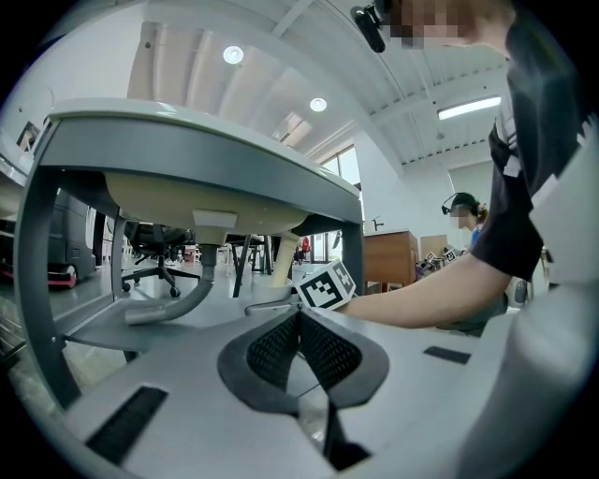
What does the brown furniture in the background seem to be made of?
It seems to be made of wood.
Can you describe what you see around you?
I'm looking at the underside of a sink set in a grey-framed stand, in a bright, white-walled workspace. A person in a dark short-sleeved top is reaching in from the right, near a cube with black and white markers, and my black gripper fingers are in front of me. Behind them are an office chair, a brown wooden piece of furniture and another person wearing headgear.
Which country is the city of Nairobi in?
Kenya
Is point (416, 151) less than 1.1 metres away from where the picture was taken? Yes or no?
no
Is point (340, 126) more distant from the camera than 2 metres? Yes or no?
yes
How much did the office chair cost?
I can't tell the chair's price from what I see.
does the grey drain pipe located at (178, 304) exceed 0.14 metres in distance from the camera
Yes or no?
yes
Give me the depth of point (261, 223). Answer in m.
0.32 metres
